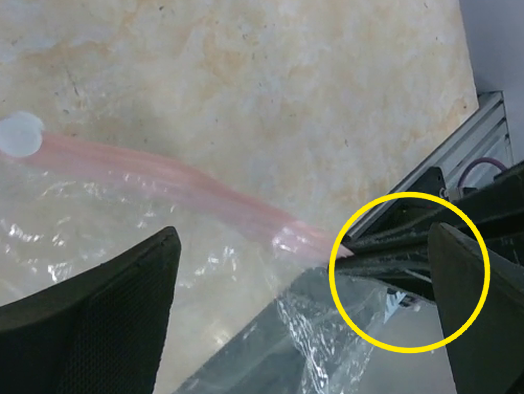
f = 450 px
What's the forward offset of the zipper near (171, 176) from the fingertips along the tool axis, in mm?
132 millimeters forward.
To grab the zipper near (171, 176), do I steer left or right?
That's left.
